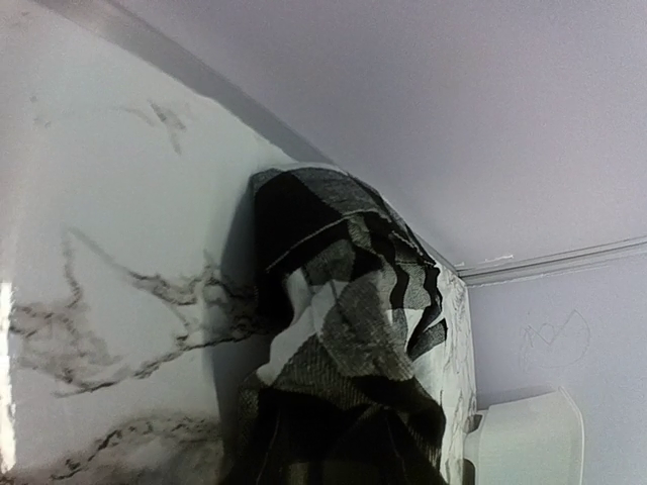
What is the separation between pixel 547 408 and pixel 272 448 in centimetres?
55.1

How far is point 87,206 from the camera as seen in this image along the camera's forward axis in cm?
6.6

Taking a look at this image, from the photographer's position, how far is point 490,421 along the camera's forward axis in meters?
0.453

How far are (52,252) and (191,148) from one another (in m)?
0.056

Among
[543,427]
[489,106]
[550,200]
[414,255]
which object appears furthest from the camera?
[543,427]

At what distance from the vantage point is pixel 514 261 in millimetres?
603

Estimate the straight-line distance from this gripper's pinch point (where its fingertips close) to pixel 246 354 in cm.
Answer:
3.6

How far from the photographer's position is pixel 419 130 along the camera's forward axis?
0.189 m

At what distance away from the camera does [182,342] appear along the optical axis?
8.4cm

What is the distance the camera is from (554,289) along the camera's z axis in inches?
23.17

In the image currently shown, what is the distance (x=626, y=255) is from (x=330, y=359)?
739 mm

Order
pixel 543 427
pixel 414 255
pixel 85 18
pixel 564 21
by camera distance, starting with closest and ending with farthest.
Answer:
pixel 85 18 → pixel 564 21 → pixel 414 255 → pixel 543 427

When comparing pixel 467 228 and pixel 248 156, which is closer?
pixel 248 156

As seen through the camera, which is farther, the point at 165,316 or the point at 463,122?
the point at 463,122

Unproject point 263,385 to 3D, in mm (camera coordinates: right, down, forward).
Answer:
(-18, 38, 88)

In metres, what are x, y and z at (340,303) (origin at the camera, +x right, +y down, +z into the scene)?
(0.003, 0.015, 0.092)

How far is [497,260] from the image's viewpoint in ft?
1.884

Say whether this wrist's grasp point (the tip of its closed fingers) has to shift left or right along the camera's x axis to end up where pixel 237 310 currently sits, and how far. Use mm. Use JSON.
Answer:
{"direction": "left", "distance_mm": 31}

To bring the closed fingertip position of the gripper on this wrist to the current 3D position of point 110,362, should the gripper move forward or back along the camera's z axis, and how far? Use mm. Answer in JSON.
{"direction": "back", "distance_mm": 28}

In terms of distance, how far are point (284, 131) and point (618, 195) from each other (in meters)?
0.372

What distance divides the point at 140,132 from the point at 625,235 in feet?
2.322

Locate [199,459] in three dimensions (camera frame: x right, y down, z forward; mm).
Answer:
(-36, 59, 78)

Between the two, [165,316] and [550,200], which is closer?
[165,316]

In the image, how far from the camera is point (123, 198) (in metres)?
0.076

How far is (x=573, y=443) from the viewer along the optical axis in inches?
12.24

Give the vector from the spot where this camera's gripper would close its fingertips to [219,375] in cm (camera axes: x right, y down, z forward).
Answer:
(-3.4, -1.6, 0.0)

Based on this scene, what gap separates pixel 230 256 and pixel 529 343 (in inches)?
26.74
